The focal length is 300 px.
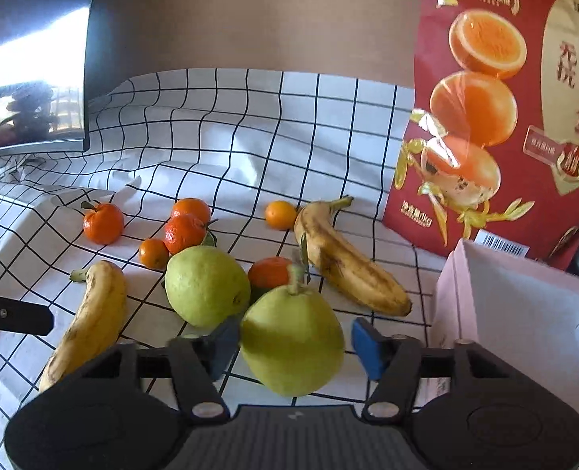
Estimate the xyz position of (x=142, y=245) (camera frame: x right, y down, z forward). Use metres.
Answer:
(-0.136, 0.008, 0.250)

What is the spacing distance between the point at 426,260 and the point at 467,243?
87 millimetres

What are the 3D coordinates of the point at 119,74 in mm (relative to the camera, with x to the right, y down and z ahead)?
(-268, -258, 363)

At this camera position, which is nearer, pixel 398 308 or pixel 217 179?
pixel 398 308

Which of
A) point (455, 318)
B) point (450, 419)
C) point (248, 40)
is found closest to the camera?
point (450, 419)

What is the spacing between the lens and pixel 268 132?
34.1 centimetres

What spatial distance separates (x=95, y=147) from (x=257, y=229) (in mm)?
310

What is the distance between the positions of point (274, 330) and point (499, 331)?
0.214 metres

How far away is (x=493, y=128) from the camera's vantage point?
21.0cm

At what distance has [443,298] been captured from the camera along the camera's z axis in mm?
208

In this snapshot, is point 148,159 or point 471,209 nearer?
point 471,209

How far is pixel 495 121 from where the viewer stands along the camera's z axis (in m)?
0.207

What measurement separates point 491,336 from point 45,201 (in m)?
0.493

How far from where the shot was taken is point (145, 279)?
0.802ft

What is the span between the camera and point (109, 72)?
1.188 ft

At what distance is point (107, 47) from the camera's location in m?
0.339

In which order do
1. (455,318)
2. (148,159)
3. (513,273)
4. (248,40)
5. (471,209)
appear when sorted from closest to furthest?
(455,318) → (513,273) → (471,209) → (248,40) → (148,159)

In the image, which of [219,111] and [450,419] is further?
[219,111]

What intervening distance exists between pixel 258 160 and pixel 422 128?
181 millimetres

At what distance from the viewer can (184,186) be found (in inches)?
13.01

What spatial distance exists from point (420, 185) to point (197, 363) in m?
0.280

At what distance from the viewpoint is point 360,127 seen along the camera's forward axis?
0.343m

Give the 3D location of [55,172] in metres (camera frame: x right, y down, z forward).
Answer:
(-0.413, -0.118, 0.395)
